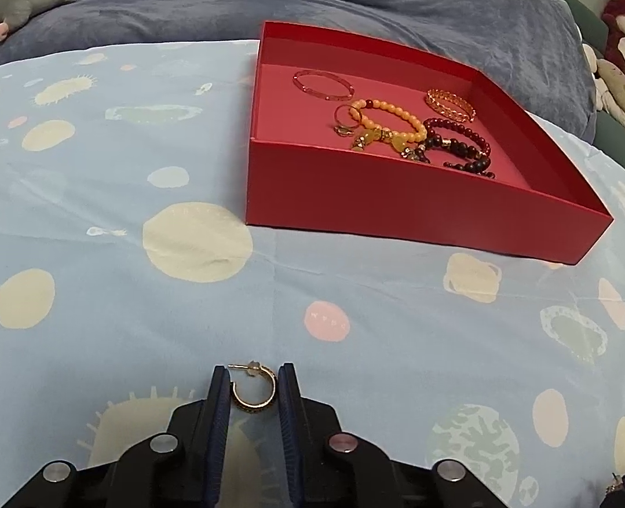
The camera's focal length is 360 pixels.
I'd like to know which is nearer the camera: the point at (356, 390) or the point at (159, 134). The point at (356, 390) is closer.
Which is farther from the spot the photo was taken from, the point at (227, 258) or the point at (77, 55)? The farther one is the point at (77, 55).
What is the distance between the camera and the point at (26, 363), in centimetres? 10 cm from the camera.
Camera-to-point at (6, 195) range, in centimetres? The depth is 16 cm.
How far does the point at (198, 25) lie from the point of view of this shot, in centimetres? It's 66 cm away.
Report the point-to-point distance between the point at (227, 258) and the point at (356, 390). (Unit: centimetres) My estimate is 8 cm.
